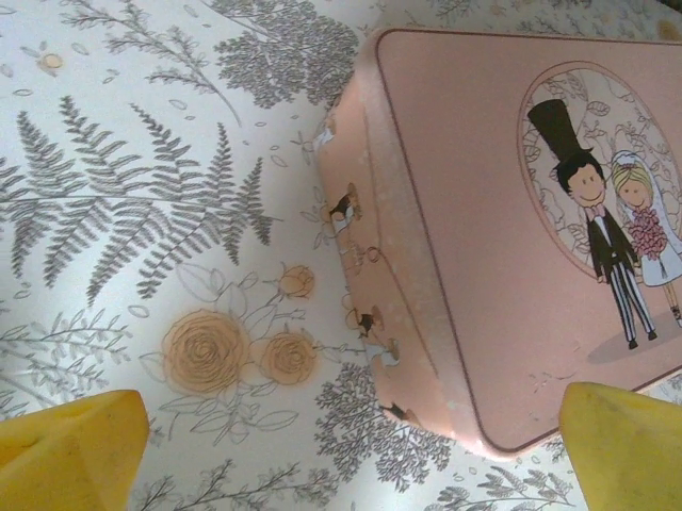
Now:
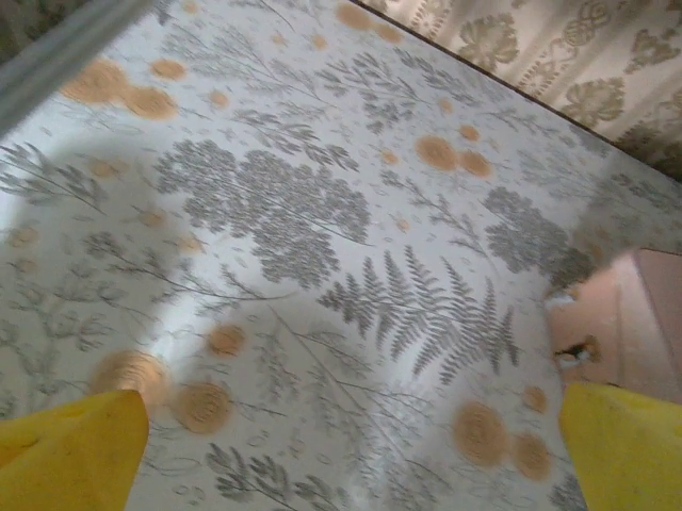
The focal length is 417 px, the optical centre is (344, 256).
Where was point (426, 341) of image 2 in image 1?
[109, 242]
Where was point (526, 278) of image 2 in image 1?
[287, 112]
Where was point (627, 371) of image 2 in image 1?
[383, 228]
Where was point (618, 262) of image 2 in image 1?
[359, 62]
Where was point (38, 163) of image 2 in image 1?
out of view
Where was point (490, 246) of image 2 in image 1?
[224, 73]
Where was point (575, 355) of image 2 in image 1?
[344, 212]
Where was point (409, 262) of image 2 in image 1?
[69, 124]
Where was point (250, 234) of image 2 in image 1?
out of view
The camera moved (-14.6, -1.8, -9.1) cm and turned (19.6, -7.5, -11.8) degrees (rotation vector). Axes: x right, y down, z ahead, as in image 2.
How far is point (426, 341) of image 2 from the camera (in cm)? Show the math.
Match in image 1: (109, 242)
Lens distortion: small
Corrected for the turn = (109, 242) rotated by (-19.6, 7.5, 11.8) degrees = (164, 342)
Shift in x = 164 - 426 = -262 px
Pixels from centre = 164 - 344 = -180 px
Depth = (focal length * move right - pixels from centre * move ahead) / shift = (417 * (-14.6) - (-180) * (-9.1)) / (-262) = (-6088.2 - 1638) / (-262) = -7726.2 / (-262) = 29.5 cm
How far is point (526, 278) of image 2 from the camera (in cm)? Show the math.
Match in image 1: (287, 112)
Lens distortion: small
Corrected for the turn = (287, 112) rotated by (-19.6, 7.5, 11.8) degrees = (358, 257)
Shift in x = 358 - 526 = -168 px
Pixels from centre = 358 - 344 = 14 px
Depth = (focal length * move right - pixels from centre * move ahead) / shift = (417 * (-14.6) - 14 * (-9.1)) / (-168) = (-6088.2 - (-127.4)) / (-168) = -5960.8 / (-168) = 35.5 cm
